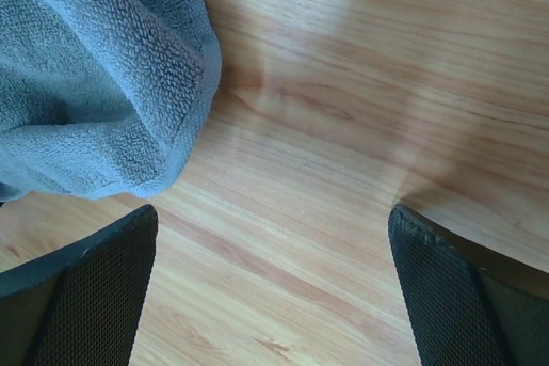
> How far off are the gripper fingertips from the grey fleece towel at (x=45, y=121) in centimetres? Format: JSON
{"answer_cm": 12.4}
